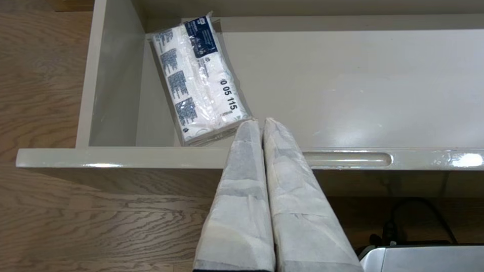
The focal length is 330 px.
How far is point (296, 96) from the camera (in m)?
0.53
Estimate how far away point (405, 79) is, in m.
0.53
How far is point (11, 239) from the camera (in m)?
0.89
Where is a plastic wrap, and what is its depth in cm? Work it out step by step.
Location: (211, 112)
Edges: (178, 25), (218, 137)
Size in the image = √((218 − 178)² + (137 − 25)²) = 119 px
Real size ≈ 19.3 cm
Distance from the camera = focal length × real size / size in the image = 330 × 19.3 / 119 = 53.5 cm
